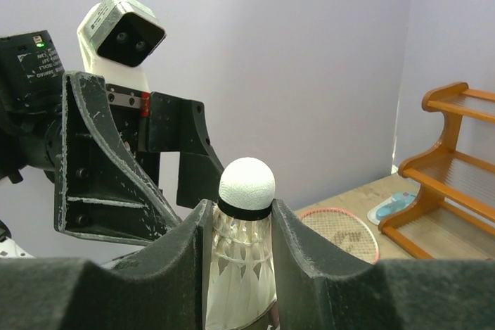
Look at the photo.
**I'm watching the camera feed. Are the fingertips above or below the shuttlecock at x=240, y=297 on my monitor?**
The fingertips appear above the shuttlecock at x=240, y=297 in the camera image.

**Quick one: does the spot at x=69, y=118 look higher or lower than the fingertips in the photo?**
The spot at x=69, y=118 is higher in the photo.

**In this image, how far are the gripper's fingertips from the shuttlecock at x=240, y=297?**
Distance is 4 cm.

